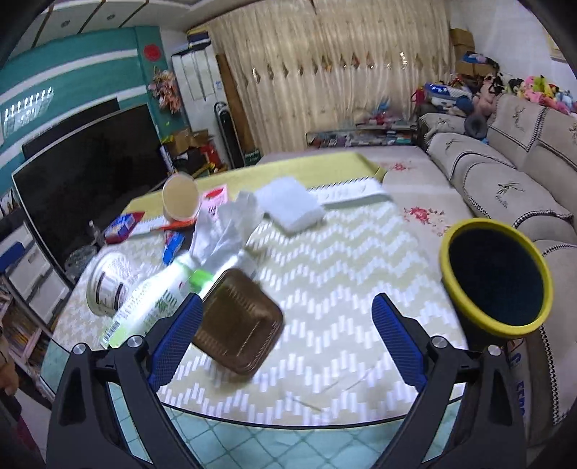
Distance of the brown plastic tray located at <240, 325> from the lens? No need to be exact. Reply in plain English.
I'd say 0.16 meters.
Any idea how far the surface at <355, 408> is from the brown plastic tray located at <240, 325>? No need to be exact. Reply in plain English.
Close to 0.11 meters.
In this picture, how far from the camera is the surface at <427, 314>? No need to be exact. Reply in plain English.
0.16 meters from the camera.
